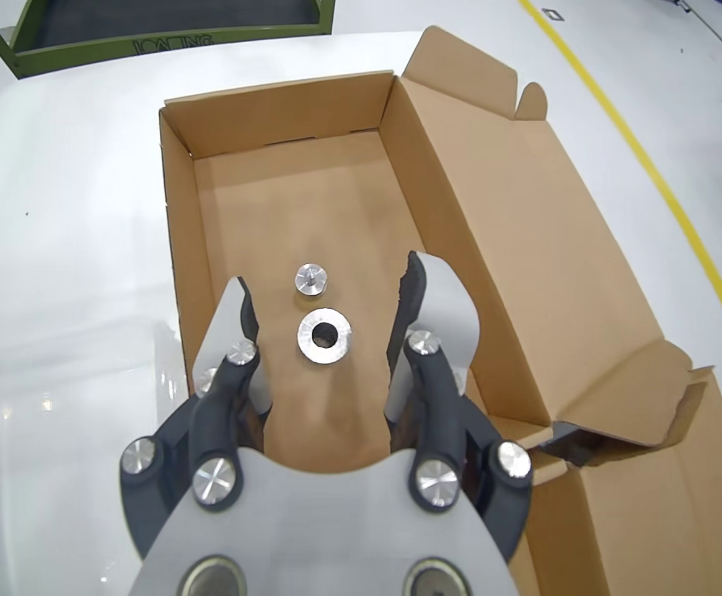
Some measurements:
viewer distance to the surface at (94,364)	22.5 centimeters
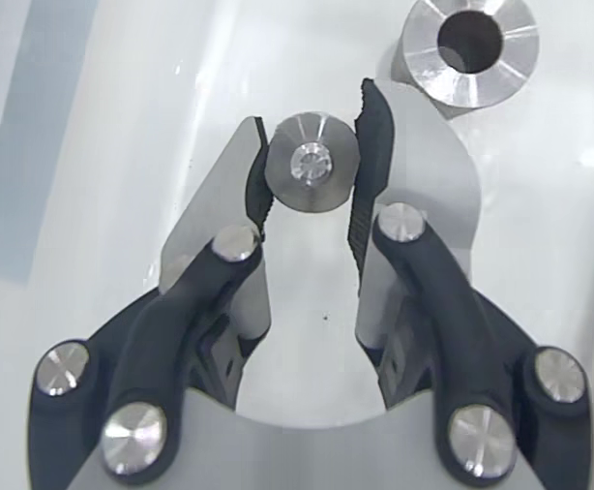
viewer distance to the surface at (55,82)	11.4 centimeters
